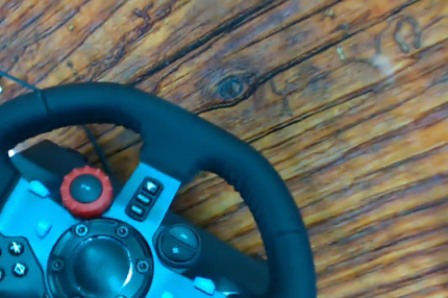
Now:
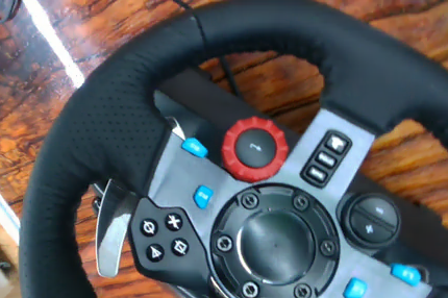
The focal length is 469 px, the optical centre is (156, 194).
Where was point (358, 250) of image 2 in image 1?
[169, 269]
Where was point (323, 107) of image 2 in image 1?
[141, 161]
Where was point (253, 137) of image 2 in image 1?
[85, 180]
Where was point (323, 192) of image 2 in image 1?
[142, 224]
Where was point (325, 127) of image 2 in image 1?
[143, 175]
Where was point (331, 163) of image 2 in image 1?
[147, 201]
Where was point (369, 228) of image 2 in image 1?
[175, 250]
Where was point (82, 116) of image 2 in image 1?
out of view
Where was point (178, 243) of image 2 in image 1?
[18, 265]
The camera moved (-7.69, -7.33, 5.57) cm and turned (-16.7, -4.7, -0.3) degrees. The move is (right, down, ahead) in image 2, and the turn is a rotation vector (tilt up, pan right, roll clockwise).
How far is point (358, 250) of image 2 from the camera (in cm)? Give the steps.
Match in image 1: (169, 269)
Lens distortion: small
With the camera's turn undone = (169, 269) rotated by (16.7, 4.7, 0.3) degrees = (208, 131)
Disparity in x = 208 - 358 = -150 px
Pixels from centre = 208 - 156 = 52 px
Depth = (focal length * move right - pixels from centre * move ahead) / disparity = (469 * (-7.69) - 52 * 5.57) / (-150) = (-3606.61 - 289.64) / (-150) = -3896.25 / (-150) = 26.0 cm
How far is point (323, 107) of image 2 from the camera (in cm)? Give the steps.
Match in image 1: (141, 161)
Lens distortion: small
With the camera's turn undone = (141, 161) rotated by (16.7, 4.7, 0.3) degrees = (181, 16)
Disparity in x = 181 - 323 = -142 px
Pixels from centre = 181 - 156 = 25 px
Depth = (focal length * move right - pixels from centre * move ahead) / disparity = (469 * (-7.69) - 25 * 5.57) / (-142) = (-3606.61 - 139.25) / (-142) = -3745.86 / (-142) = 26.4 cm
